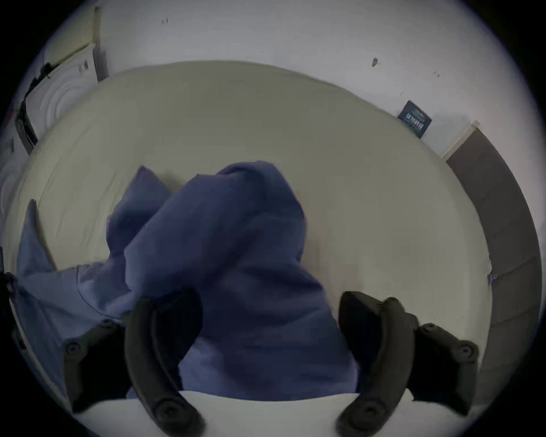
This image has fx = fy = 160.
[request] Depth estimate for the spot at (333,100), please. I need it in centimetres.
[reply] 29.0
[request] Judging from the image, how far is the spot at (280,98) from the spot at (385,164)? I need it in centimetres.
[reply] 20.7
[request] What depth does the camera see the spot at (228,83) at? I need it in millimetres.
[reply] 224
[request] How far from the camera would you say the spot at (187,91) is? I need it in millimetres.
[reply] 194
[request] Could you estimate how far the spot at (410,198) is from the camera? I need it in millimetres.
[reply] 196
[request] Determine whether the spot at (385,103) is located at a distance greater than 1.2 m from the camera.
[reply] No
